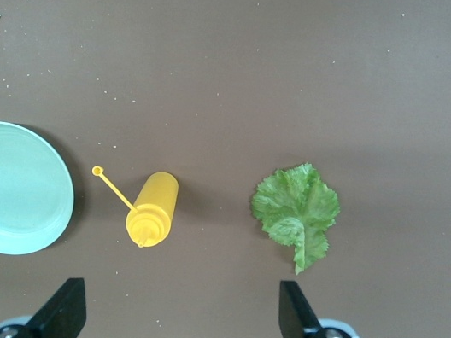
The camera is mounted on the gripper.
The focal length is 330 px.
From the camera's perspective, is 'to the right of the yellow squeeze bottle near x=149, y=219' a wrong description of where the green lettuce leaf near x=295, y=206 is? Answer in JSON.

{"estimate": "no"}

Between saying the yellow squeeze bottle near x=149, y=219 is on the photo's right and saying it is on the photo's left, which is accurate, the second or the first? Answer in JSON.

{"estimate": "the second"}

